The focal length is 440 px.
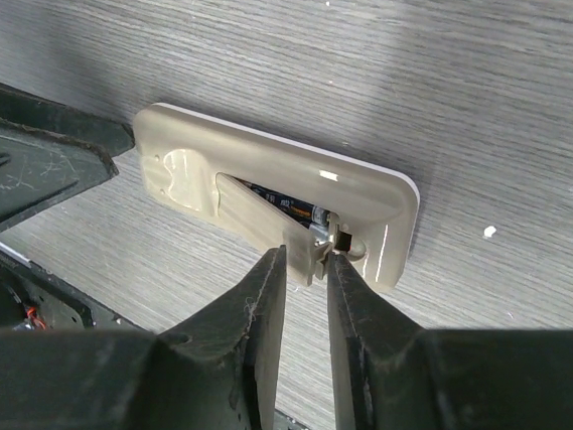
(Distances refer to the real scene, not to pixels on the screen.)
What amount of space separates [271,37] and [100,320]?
0.296 meters

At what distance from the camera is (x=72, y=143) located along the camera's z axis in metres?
0.177

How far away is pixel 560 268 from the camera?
0.143 metres

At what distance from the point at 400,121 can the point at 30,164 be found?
14.3 centimetres

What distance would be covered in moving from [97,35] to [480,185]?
0.596 ft

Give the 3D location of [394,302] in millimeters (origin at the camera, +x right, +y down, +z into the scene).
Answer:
(48, 39, 191)

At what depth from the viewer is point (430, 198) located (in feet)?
0.514

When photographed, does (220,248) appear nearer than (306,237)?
No

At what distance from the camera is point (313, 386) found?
25.6cm

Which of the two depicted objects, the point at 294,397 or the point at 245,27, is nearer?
the point at 245,27

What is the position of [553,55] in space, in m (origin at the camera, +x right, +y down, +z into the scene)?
(0.074, -0.044, 0.115)

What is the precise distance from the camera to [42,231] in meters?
0.342

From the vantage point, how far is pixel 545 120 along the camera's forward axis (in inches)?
4.89

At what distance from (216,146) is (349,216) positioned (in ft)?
0.196

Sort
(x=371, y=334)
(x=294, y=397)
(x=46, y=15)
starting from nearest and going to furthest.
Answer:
(x=371, y=334)
(x=46, y=15)
(x=294, y=397)

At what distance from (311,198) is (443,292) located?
0.067 metres

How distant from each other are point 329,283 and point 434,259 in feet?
0.197

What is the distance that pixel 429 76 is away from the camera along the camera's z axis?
0.136 meters

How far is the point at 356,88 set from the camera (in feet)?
0.495

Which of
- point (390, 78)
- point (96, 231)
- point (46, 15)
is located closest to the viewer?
point (390, 78)

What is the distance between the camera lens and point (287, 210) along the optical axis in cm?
17.3

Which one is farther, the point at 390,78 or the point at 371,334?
the point at 390,78

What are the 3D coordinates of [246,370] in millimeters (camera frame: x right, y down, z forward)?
(-6, 25, 72)
